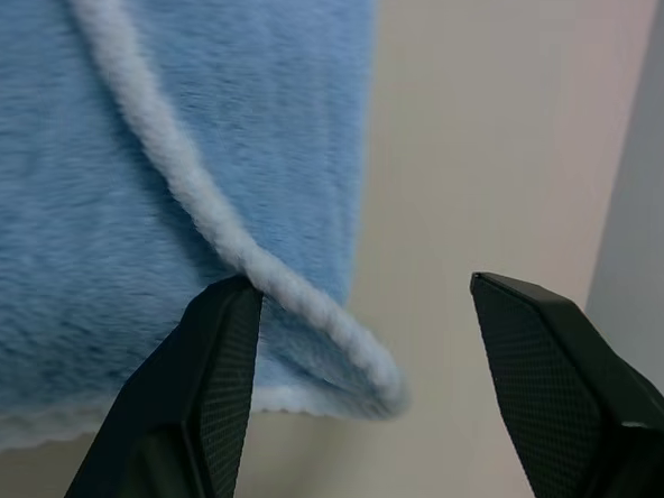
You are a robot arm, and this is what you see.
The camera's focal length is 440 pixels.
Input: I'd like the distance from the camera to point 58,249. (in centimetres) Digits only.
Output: 7.5
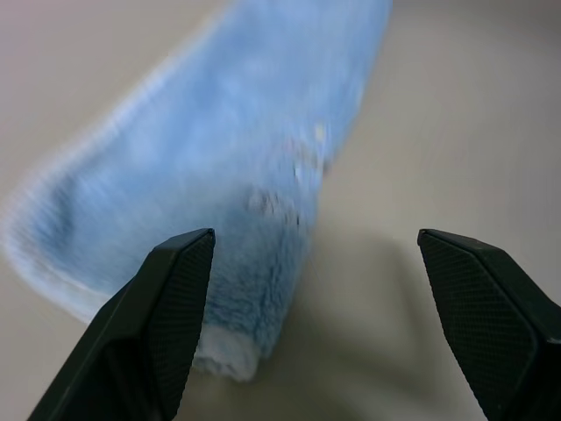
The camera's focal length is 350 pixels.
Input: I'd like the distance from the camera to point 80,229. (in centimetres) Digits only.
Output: 11.6
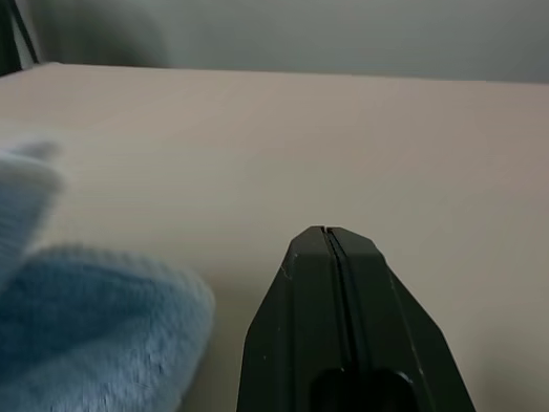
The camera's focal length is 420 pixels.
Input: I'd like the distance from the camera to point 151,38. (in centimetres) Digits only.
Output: 87.0
